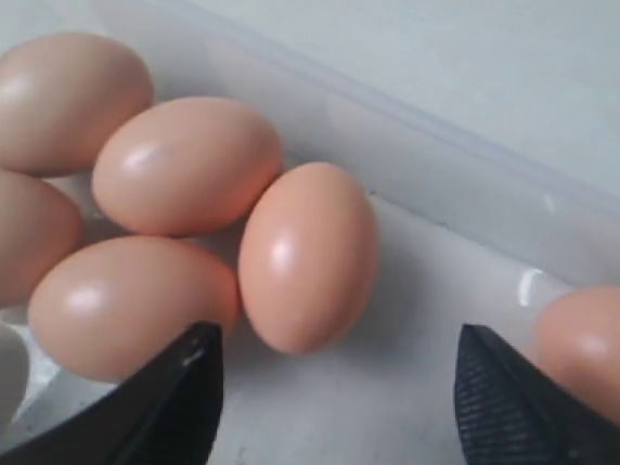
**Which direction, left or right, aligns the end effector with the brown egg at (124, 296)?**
left

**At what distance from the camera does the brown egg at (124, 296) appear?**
approx. 0.144 m

